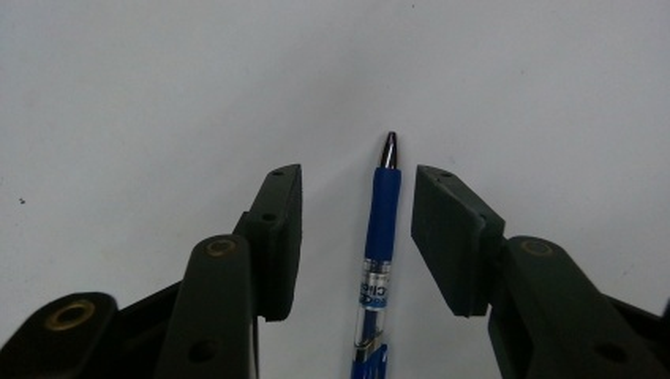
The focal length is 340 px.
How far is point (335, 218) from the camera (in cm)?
15.7
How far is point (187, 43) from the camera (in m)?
0.17
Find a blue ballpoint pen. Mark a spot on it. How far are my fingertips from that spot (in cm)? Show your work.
Where the fingertips would meet: at (365, 195), depth ≈ 11.2 cm
Blue ballpoint pen: at (365, 332), depth ≈ 14.4 cm
Ahead = object depth − fingertip depth = 14.4 − 11.2 = 3.2 cm
Right of the fingertips ≈ 0.3 cm
Down from the fingertips ≈ 5.8 cm
Straight-line distance = √(ahead² + right² + down²) = √(3.2² + 0.3² + 5.8²) = 6.6 cm
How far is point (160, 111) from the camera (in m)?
0.17
